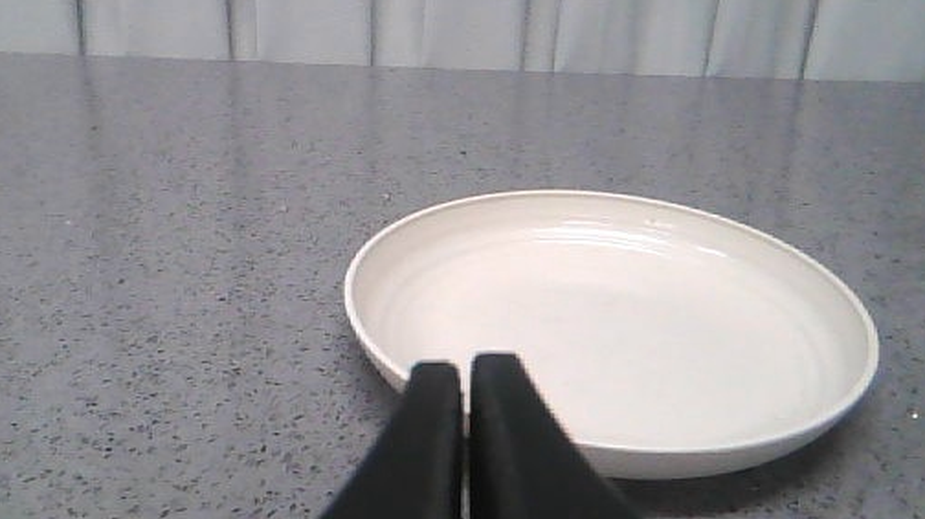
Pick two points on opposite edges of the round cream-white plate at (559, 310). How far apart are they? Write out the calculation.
Actual size: about 19.1 cm
Edge pixels: (363, 245), (852, 408)
Size in pixels = sqrt((852 - 363)^2 + (408 - 245)^2) = 515 px
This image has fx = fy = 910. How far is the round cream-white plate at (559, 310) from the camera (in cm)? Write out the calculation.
Depth = focal length * actual size / size in pixels = 910 * 19.1 / 515 = 33.7 cm
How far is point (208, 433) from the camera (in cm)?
30.6
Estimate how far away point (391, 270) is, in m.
0.381
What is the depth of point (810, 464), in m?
0.301
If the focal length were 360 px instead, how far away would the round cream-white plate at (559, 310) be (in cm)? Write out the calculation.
Depth = focal length * actual size / size in pixels = 360 * 19.1 / 515 = 13.4 cm
